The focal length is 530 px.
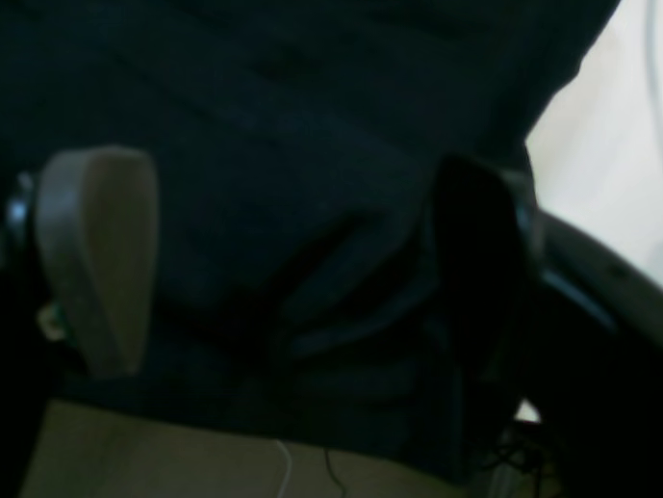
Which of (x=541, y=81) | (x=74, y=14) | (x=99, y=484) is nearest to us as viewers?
(x=74, y=14)

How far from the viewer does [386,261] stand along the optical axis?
0.186m

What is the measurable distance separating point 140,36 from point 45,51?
3.1cm

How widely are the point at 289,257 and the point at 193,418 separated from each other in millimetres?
66

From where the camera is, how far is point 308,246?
0.193 m

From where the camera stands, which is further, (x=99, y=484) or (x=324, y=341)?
(x=99, y=484)

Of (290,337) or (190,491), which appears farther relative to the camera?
(190,491)

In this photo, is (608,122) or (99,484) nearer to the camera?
(608,122)

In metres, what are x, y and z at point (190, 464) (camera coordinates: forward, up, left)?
(0.969, -0.397, 0.263)

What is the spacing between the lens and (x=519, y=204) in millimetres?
80

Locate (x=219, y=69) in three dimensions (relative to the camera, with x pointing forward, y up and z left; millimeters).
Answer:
(186, 65, 41)

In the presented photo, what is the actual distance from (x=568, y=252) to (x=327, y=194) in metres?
0.124

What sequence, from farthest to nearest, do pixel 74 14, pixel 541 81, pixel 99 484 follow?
pixel 99 484 > pixel 541 81 > pixel 74 14

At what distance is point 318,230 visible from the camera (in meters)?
0.193

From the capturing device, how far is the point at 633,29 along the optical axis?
0.244m

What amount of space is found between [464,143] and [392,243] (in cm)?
5.8

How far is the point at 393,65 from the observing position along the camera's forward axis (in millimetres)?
207

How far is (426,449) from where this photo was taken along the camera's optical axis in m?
0.214

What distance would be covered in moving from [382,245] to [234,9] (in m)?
0.101

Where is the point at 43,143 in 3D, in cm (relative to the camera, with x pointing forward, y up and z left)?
(16.7, 3.5, 9.6)

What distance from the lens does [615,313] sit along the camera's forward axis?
6.7 cm

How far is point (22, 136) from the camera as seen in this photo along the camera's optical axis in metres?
0.164

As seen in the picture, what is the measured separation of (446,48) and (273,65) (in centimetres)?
7.2
